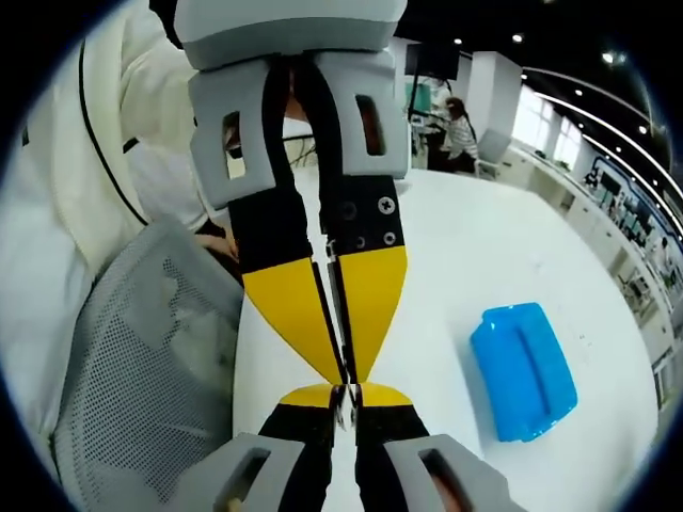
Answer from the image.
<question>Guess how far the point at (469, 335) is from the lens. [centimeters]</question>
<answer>I'd say 26.6 cm.</answer>
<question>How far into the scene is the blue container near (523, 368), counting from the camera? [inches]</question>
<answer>Depth: 8.7 in.</answer>
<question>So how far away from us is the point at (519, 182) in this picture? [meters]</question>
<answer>That's 2.191 m.</answer>
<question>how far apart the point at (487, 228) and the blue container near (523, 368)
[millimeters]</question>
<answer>~349 mm</answer>
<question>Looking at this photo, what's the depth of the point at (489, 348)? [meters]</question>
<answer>Close to 0.216 m.</answer>
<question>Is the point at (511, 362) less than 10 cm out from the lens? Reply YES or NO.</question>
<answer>NO</answer>
